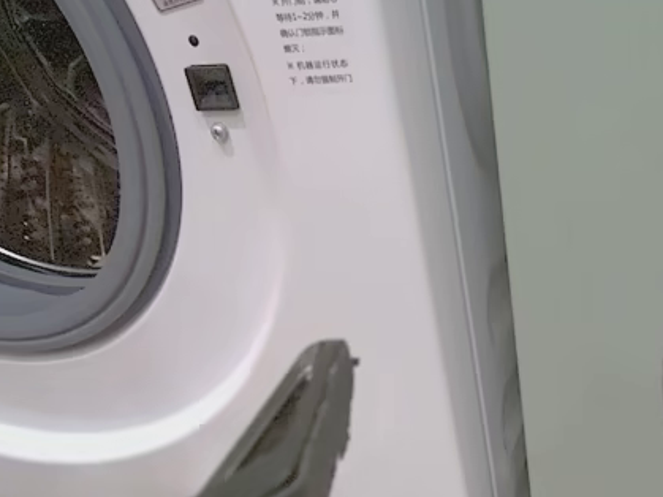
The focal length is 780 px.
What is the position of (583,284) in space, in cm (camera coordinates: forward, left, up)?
(36.4, -12.1, -1.9)

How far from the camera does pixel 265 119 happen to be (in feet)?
1.280

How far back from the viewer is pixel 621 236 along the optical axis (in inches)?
13.52

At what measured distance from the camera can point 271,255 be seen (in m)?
0.428

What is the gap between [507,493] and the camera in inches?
19.65

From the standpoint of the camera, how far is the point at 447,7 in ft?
1.064

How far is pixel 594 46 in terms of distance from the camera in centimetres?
30.2

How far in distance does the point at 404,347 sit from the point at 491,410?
73 millimetres

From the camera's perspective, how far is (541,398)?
412 millimetres

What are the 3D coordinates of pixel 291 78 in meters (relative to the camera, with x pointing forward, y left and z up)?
(0.353, 0.016, 0.074)

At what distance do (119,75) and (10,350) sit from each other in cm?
24.5

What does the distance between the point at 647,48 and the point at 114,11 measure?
0.250 metres

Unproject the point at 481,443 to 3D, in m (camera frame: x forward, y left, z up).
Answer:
(0.459, -0.089, -0.118)

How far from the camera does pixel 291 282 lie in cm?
42.0

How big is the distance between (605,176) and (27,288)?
0.417 meters

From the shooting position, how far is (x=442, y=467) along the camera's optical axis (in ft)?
1.514

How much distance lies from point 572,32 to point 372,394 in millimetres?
235
